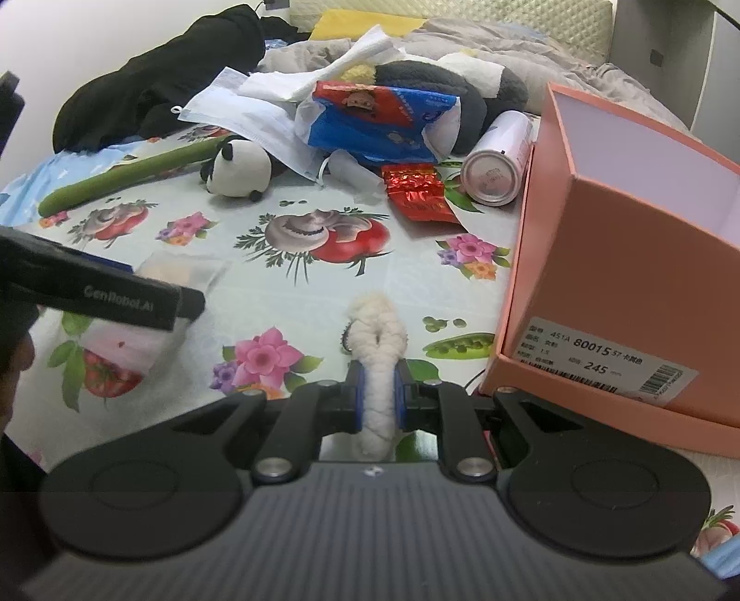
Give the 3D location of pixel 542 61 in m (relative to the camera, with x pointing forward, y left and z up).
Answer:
(0.669, -0.437, 0.591)

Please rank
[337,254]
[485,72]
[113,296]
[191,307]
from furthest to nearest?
[485,72] > [337,254] > [191,307] > [113,296]

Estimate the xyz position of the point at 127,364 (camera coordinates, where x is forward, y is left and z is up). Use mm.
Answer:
(172, 155, -47)

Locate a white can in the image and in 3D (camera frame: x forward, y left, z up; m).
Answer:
(497,162), at (0.284, -0.112, 0.115)

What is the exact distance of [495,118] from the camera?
403mm

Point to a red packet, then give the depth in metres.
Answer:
(419, 192), 0.305 metres

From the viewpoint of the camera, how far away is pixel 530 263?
0.491 ft

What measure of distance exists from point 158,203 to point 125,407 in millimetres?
249

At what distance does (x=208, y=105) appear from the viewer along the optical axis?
11.68 inches

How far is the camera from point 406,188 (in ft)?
0.988

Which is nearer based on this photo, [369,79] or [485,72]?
[369,79]

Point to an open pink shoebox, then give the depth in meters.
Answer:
(625, 259), 0.091 meters

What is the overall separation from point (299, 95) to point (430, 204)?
0.183 meters

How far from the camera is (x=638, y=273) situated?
0.091 metres

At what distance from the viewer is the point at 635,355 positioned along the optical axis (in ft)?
0.361

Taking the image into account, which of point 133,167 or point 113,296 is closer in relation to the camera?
point 113,296

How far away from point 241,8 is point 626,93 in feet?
3.378

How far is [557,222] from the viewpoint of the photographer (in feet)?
0.328

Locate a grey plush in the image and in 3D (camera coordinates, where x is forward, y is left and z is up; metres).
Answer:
(430,79), at (0.321, -0.061, 0.228)

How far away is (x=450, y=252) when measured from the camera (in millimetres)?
255

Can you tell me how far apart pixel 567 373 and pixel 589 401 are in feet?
0.075
